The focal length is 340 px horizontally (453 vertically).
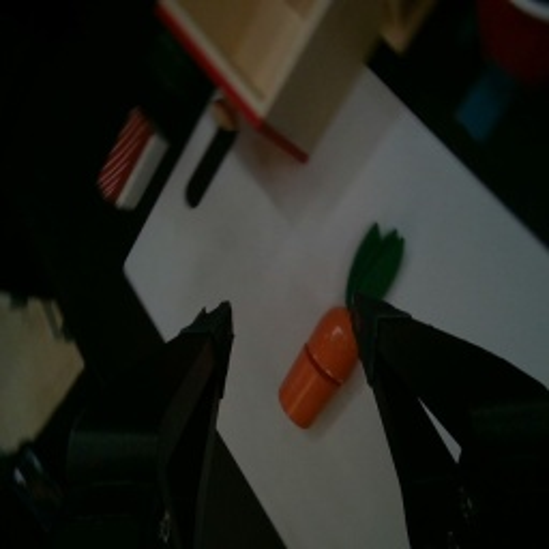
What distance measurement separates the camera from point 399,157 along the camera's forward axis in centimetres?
27.4

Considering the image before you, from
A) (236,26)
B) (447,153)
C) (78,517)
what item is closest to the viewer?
(78,517)

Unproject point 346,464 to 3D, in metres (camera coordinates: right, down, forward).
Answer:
(0.063, 0.123, 0.291)

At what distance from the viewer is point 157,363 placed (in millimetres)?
94

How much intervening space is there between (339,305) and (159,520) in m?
0.238

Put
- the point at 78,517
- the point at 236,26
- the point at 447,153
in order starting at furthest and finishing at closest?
1. the point at 236,26
2. the point at 447,153
3. the point at 78,517

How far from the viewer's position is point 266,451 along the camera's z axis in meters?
0.324

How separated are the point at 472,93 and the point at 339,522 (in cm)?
28.4

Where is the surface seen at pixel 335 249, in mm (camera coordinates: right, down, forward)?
(54, -17, 296)

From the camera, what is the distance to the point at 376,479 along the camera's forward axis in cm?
28.0

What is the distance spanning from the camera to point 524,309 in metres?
0.235

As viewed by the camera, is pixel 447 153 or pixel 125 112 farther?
pixel 125 112

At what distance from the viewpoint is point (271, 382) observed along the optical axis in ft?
1.055

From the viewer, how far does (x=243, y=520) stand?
335 millimetres

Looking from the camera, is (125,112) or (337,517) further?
(125,112)

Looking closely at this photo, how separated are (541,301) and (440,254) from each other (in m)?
0.068

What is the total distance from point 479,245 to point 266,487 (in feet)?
0.802

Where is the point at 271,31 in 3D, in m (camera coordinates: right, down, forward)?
(-0.003, -0.180, 0.328)

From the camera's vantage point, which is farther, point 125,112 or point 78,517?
point 125,112

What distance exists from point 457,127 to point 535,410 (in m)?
0.229

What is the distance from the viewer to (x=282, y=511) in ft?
1.035

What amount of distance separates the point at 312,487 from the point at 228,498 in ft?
0.305

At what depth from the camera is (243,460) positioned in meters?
0.335
